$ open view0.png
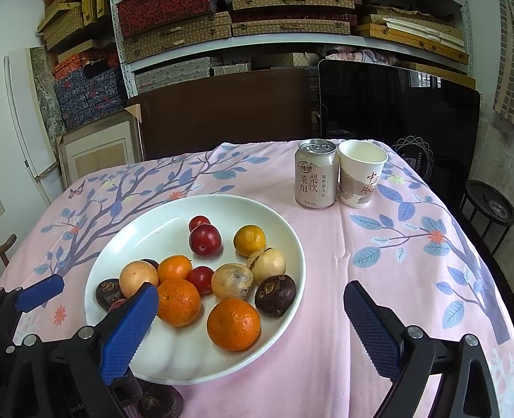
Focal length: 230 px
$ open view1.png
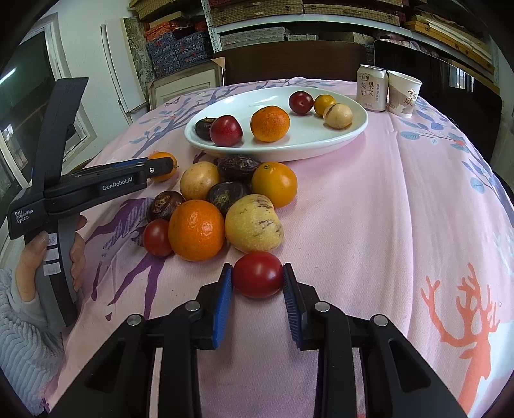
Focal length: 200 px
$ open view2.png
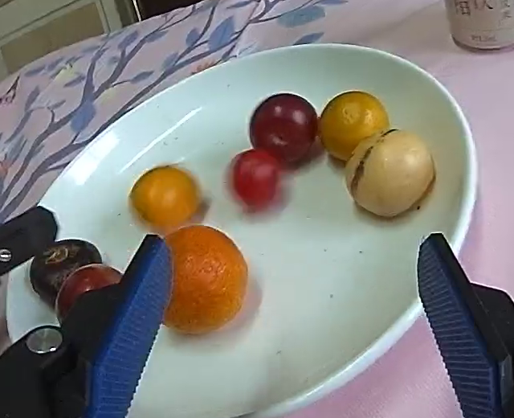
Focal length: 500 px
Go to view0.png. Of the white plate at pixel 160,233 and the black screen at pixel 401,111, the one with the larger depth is the black screen.
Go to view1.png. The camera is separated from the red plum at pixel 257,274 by 10.8 centimetres.
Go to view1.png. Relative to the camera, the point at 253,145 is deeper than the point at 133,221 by 3.9 centimetres.
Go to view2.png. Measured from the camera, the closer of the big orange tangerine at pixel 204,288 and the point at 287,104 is the big orange tangerine at pixel 204,288.
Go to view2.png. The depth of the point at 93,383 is 7.6 centimetres.
